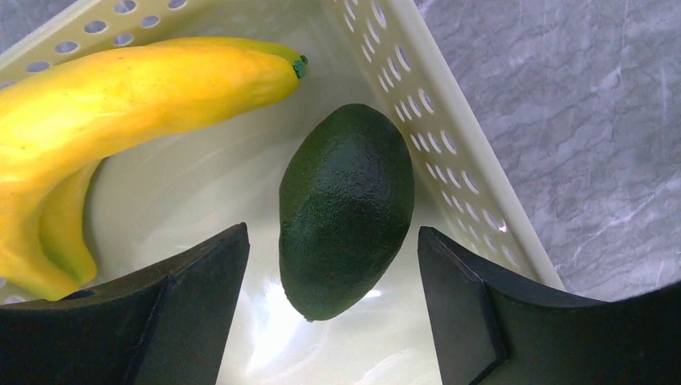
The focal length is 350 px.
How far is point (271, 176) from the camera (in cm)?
18.3
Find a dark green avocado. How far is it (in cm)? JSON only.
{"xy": [346, 188], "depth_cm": 12.7}
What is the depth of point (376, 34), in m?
0.125
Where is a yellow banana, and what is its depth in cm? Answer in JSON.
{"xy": [128, 95], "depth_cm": 11.2}
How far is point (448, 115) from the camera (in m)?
0.099
